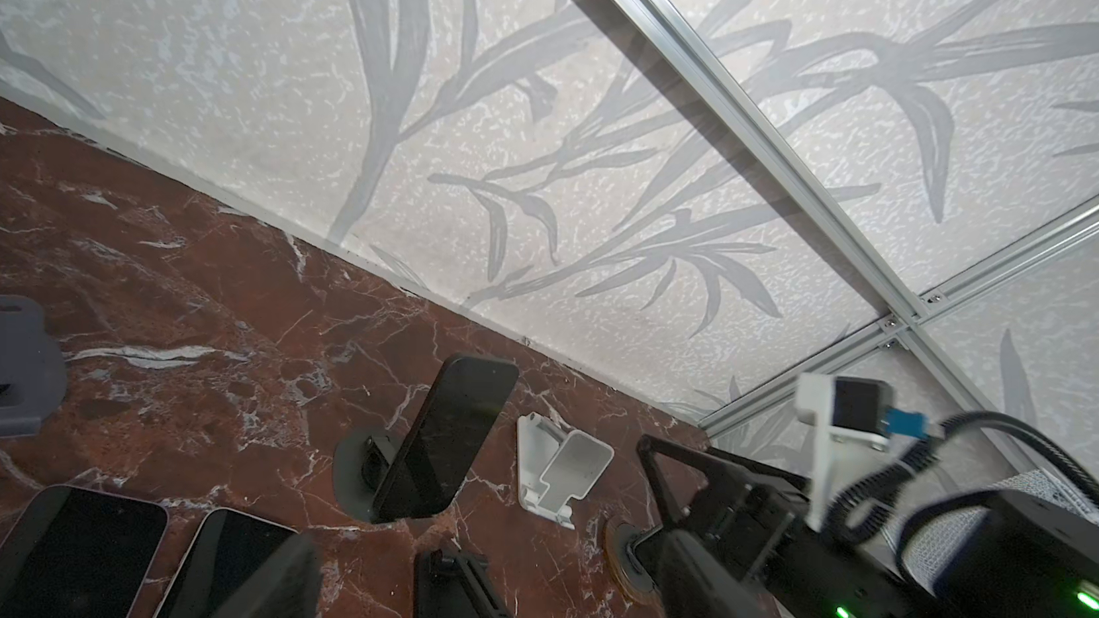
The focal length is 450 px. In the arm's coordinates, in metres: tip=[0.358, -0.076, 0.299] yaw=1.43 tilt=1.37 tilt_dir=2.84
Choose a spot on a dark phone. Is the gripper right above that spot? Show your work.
Dark phone: pixel (469, 394)
Where the gripper would land: below the image
Gap right in the image ≈ 0.091 m
Gap up in the image ≈ 0.172 m
Image right, in the arm's axes = (cos(yaw), sin(yaw)) = (cos(1.43), sin(1.43)) = (0.140, 0.990)
Image up, in the arm's axes = (-sin(yaw), cos(yaw)) = (-0.990, 0.140)
Move = gap right × image right + gap up × image up = 0.091 × (0.140, 0.990) + 0.172 × (-0.990, 0.140) = (-0.158, 0.114) m
New position = tip + move = (0.358, -0.076) + (-0.158, 0.114) = (0.200, 0.038) m
Length of the move = √((-0.158)² + 0.114²) = 0.195 m
Lined up (within 0.02 m)? 0.195 ≥ 0.02, so no
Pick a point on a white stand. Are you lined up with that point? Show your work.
White stand: pixel (561, 460)
Where the gripper would land: below the image
Gap right in the image ≈ 0.264 m
Gap up in the image ≈ 0.218 m
Image right, in the arm's axes = (cos(yaw), sin(yaw)) = (cos(1.43), sin(1.43)) = (0.140, 0.990)
Image up, in the arm's axes = (-sin(yaw), cos(yaw)) = (-0.990, 0.140)
Move = gap right × image right + gap up × image up = 0.264 × (0.140, 0.990) + 0.218 × (-0.990, 0.140) = (-0.179, 0.292) m
New position = tip + move = (0.358, -0.076) + (-0.179, 0.292) = (0.179, 0.216) m
Length of the move = √((-0.179)² + 0.292²) = 0.342 m
Lined up (within 0.02 m)? 0.342 ≥ 0.02, so no
